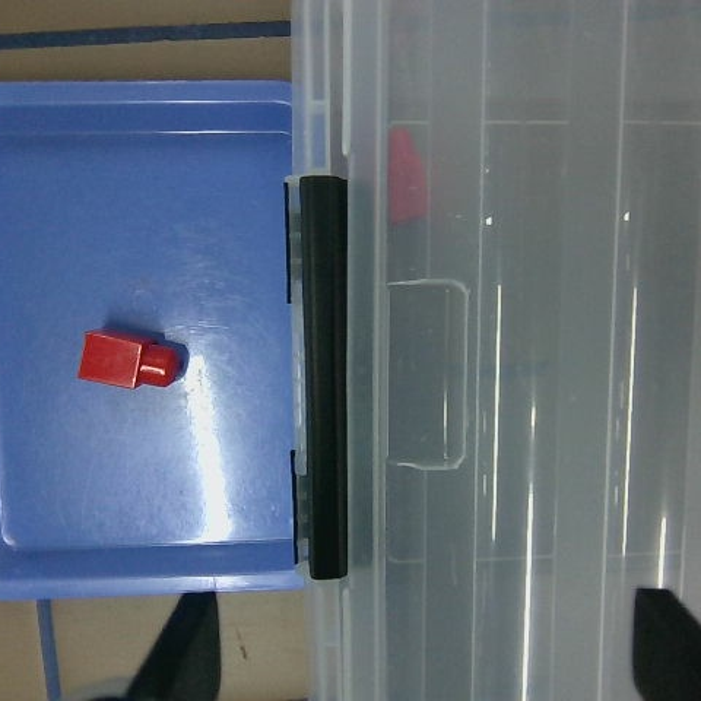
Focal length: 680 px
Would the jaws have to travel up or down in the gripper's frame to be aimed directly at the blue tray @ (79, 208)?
Up.
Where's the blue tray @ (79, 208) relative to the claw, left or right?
Left.
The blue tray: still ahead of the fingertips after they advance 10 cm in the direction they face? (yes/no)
Yes.
